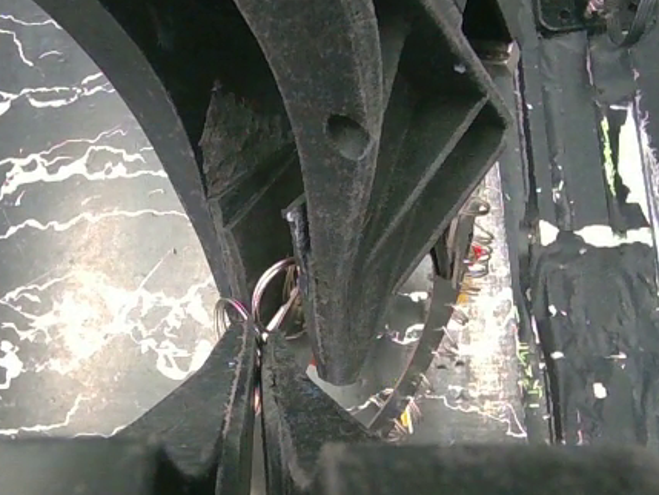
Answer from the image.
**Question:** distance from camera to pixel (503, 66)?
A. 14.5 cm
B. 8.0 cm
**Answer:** A. 14.5 cm

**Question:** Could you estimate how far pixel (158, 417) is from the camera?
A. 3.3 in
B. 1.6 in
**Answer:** A. 3.3 in

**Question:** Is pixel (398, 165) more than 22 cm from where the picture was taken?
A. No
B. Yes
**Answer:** A. No

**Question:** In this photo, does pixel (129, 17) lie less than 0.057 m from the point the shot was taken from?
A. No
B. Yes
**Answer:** A. No

